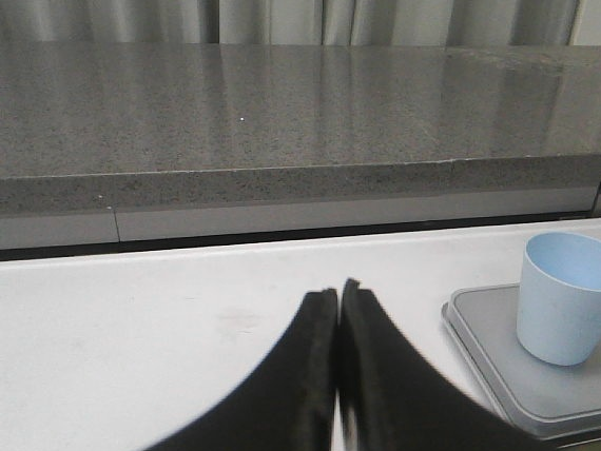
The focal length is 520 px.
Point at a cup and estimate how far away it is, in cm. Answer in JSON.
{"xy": [567, 270], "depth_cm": 40.7}
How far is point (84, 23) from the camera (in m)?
1.04
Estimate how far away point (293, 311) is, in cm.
49.9
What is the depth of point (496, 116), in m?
0.74
